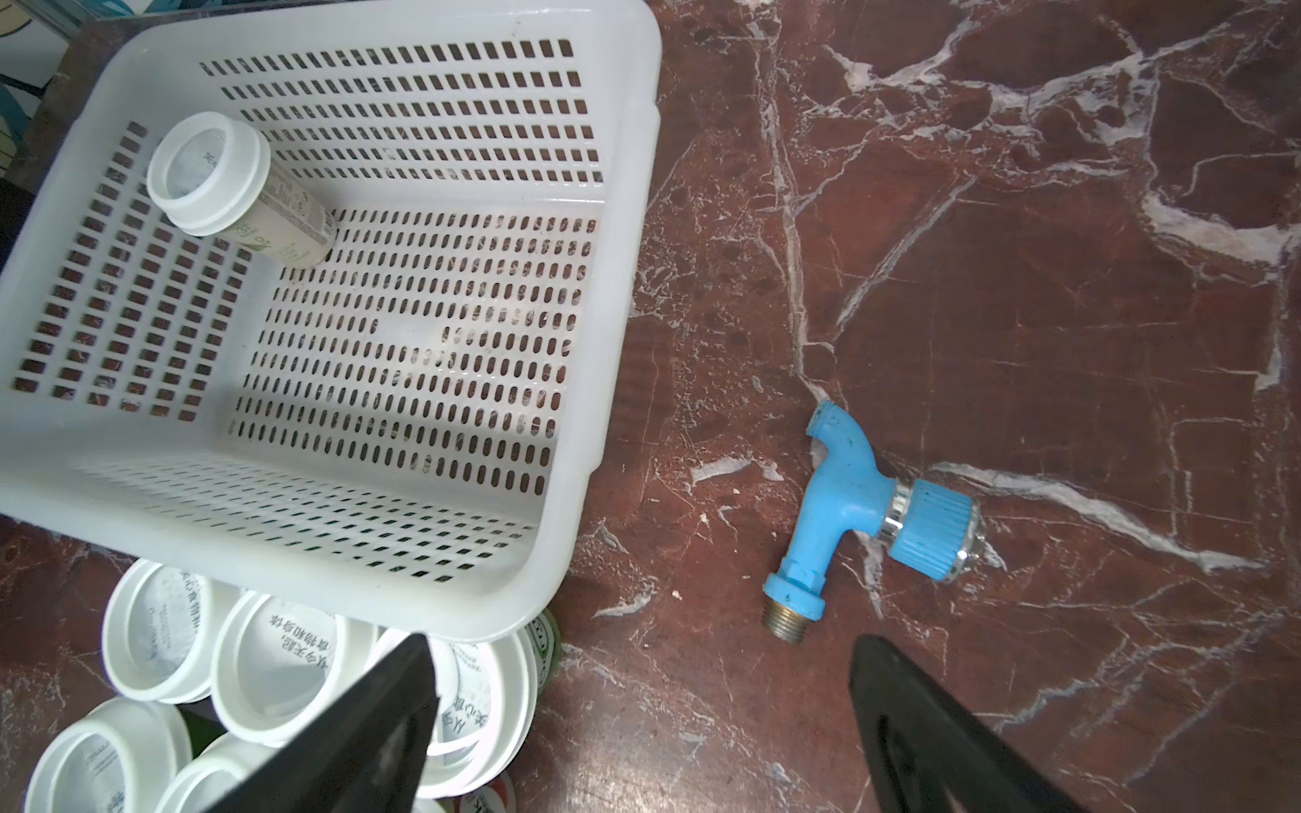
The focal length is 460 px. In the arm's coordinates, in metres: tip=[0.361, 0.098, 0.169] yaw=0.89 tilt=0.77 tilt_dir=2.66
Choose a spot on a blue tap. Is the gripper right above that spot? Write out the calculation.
Blue tap: at (854, 505)
Going straight down, the gripper lands at: (695, 592)
Error right in the picture ~ 0.076 m
Error up in the picture ~ 0.040 m
Picture right, in the arm's axes = (cos(yaw), sin(yaw)) = (cos(0.89), sin(0.89)) = (0.629, 0.777)
Picture up, in the arm's axes = (-sin(yaw), cos(yaw)) = (-0.777, 0.629)
Move = error right * picture right + error up * picture up = 0.076 * (0.629, 0.777) + 0.040 * (-0.777, 0.629) = (0.017, 0.084) m
Target = tip + move = (0.361, 0.098) + (0.017, 0.084) = (0.378, 0.182) m
Length of the move = sqrt(0.017**2 + 0.084**2) = 0.086 m
Lined up (within 0.02 m)? 0.086 >= 0.02, so no
